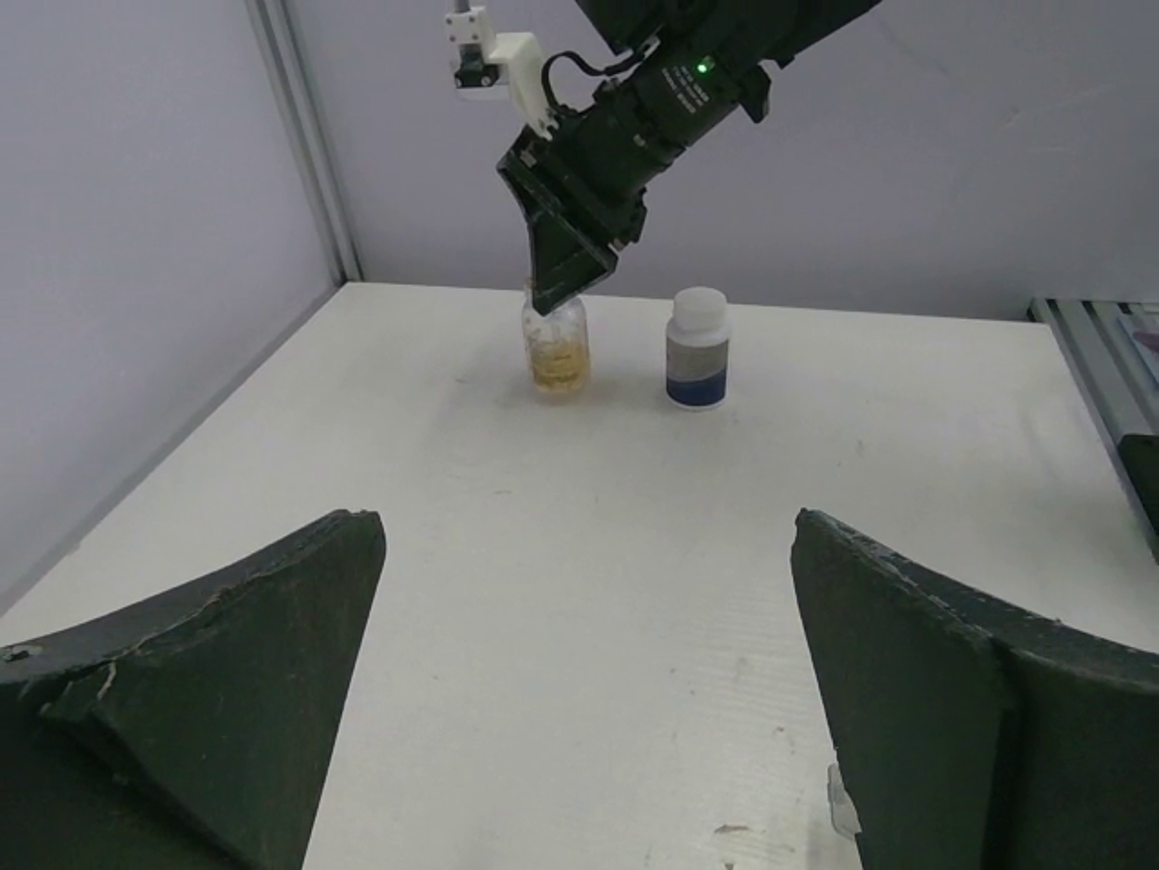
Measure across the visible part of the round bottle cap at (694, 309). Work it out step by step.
True span ≈ 3.8 cm
Endpoints: (674, 309), (727, 309)
Span in the image = 727 − 674 = 53 px
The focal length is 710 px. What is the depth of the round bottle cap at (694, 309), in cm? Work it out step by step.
Depth = focal length × true span / span in the image = 710 × 3.8 / 53 = 50.9 cm
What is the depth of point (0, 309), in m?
0.476
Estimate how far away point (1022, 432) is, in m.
0.517
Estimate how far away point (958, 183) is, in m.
0.621
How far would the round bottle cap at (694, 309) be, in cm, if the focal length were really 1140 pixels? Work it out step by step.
Depth = focal length × true span / span in the image = 1140 × 3.8 / 53 = 81.7 cm
